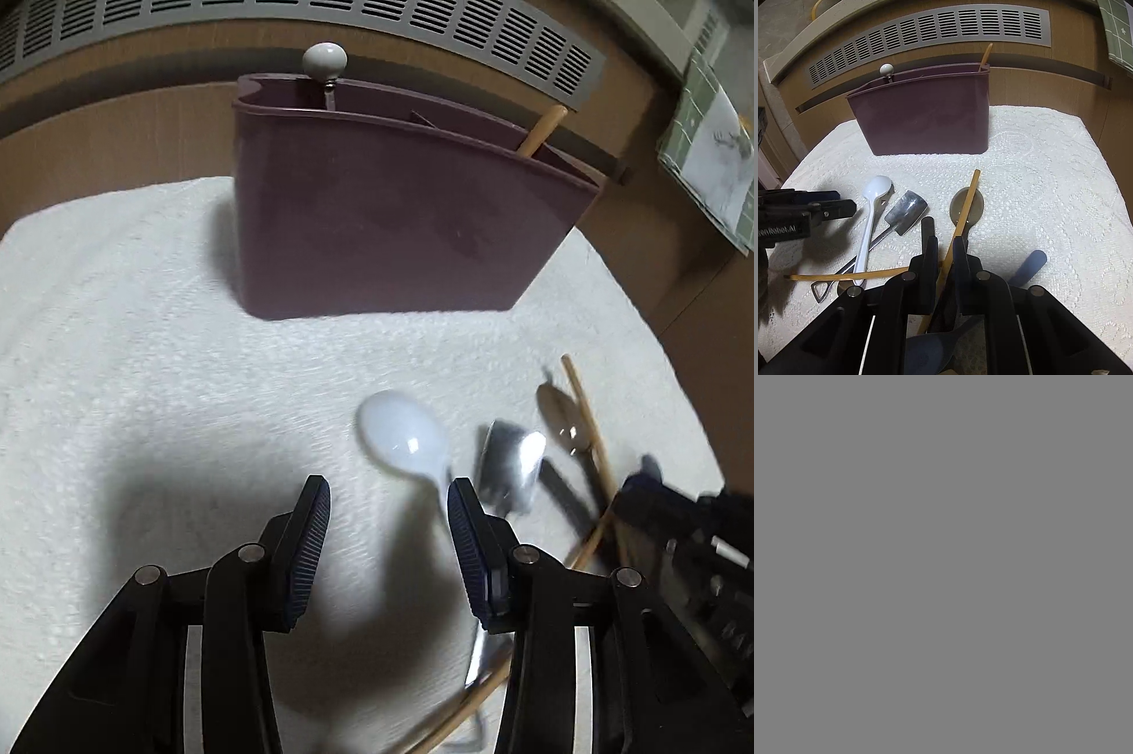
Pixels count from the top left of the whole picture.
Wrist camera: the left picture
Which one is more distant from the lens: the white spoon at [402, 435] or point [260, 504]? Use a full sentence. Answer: For the white spoon at [402, 435] versus point [260, 504], the deeper object is the white spoon at [402, 435].
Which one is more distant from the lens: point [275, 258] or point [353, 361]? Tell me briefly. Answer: For point [275, 258] versus point [353, 361], the deeper object is point [353, 361].
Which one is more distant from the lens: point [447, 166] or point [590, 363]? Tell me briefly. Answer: For point [447, 166] versus point [590, 363], the deeper object is point [590, 363].
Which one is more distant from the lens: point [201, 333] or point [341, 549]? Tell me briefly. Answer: For point [201, 333] versus point [341, 549], the deeper object is point [201, 333].
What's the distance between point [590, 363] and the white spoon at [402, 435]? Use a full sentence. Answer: As the crow flies, point [590, 363] to the white spoon at [402, 435] is 0.16 m.
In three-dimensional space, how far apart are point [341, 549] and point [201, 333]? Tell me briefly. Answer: Point [341, 549] and point [201, 333] are 0.12 m apart.
